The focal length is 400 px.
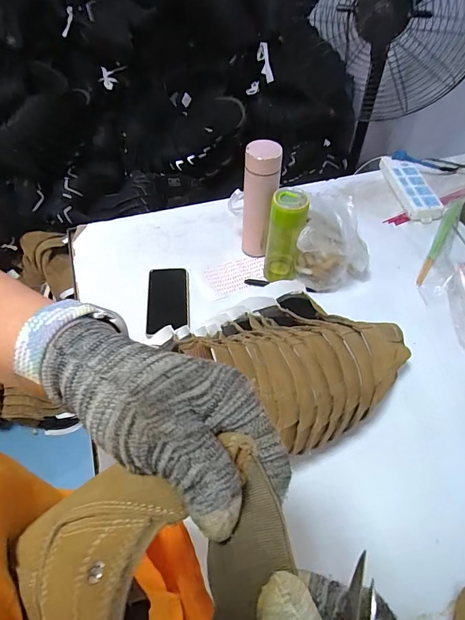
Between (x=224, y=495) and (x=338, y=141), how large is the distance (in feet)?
6.250

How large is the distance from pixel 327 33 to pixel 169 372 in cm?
129.8

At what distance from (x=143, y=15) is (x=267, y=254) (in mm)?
1294

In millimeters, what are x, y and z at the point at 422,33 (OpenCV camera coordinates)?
(529, -769, 1107)

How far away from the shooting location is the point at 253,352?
0.503m

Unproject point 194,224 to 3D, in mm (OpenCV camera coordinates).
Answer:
(-90, -199, 928)

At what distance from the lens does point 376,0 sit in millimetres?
1069

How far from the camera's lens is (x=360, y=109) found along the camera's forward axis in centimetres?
142.2

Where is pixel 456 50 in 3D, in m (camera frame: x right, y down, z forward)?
(0.623, -0.725, 1.108)

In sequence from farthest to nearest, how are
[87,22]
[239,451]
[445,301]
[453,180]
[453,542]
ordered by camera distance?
[87,22] → [453,180] → [445,301] → [453,542] → [239,451]

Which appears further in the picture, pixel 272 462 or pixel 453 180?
pixel 453 180

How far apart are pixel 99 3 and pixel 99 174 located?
617 millimetres

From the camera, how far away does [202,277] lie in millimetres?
822

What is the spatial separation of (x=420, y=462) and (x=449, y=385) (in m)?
0.145

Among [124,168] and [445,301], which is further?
[124,168]

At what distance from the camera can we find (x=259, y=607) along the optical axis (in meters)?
0.155

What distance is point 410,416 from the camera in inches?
27.09

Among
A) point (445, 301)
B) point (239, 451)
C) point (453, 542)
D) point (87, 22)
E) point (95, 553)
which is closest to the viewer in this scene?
point (95, 553)

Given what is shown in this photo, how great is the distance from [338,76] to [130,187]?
0.921 m

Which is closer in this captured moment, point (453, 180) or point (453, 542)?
point (453, 542)

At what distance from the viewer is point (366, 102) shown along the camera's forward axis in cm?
134.6

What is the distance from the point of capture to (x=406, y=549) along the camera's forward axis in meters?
0.584

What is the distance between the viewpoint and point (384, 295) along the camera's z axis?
812 mm
